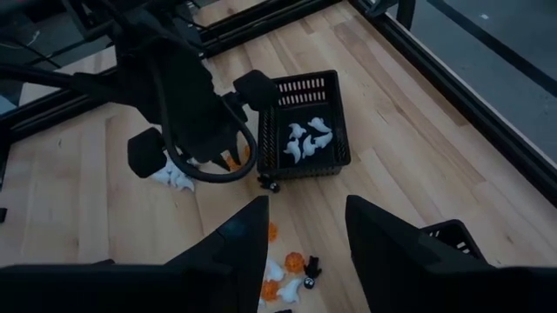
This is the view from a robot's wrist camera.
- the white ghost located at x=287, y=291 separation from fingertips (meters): 0.240
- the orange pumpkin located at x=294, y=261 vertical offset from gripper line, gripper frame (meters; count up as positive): -0.173
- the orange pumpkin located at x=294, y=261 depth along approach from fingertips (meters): 0.170
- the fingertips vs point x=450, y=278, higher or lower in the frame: higher
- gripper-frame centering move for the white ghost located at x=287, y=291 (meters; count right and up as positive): (-0.005, -0.192)
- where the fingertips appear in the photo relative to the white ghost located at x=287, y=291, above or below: above
